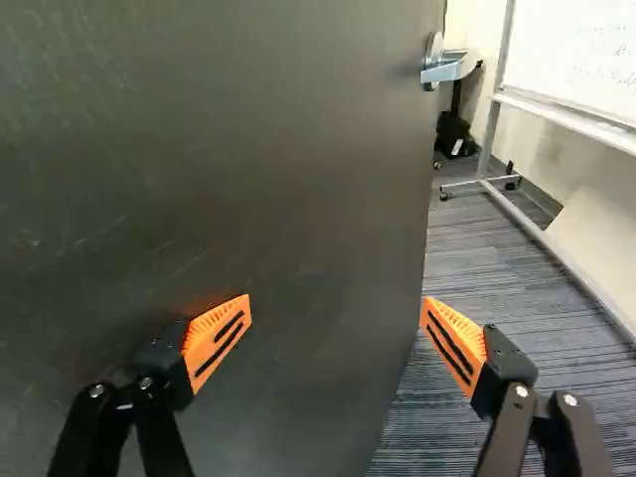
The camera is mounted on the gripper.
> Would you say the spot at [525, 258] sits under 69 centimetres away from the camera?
No
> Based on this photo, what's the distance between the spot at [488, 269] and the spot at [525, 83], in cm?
96.2 centimetres
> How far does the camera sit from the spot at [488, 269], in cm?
125.8 centimetres
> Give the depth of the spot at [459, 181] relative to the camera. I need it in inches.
78.5 inches
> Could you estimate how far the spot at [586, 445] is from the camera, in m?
0.078 metres
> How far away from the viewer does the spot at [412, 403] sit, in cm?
87.8 centimetres
